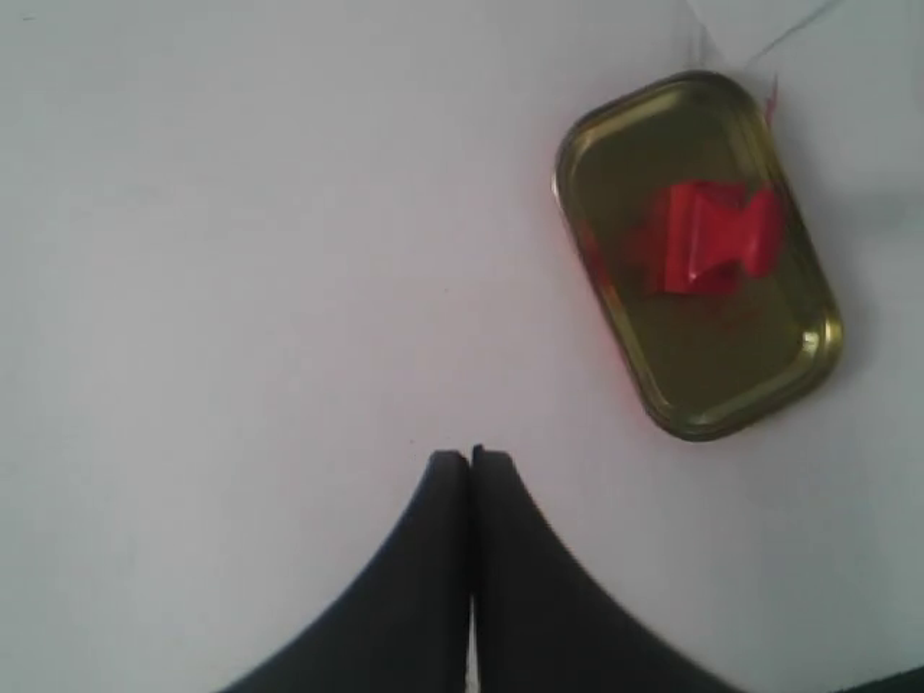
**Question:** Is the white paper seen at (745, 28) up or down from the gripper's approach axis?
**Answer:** up

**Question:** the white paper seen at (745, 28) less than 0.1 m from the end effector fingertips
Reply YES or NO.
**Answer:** NO

